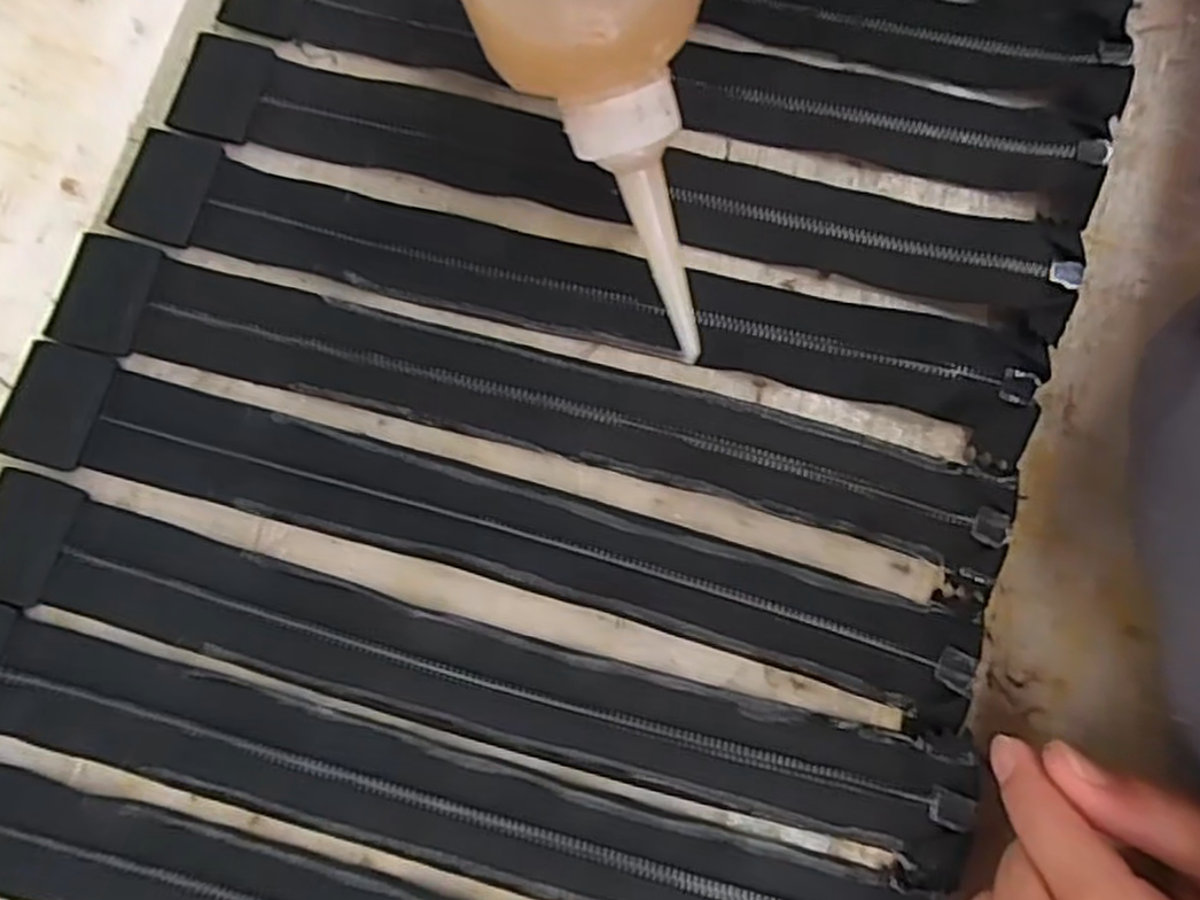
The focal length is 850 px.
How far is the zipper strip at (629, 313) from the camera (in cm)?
26.7
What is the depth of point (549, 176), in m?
0.271
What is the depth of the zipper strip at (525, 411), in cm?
26.1
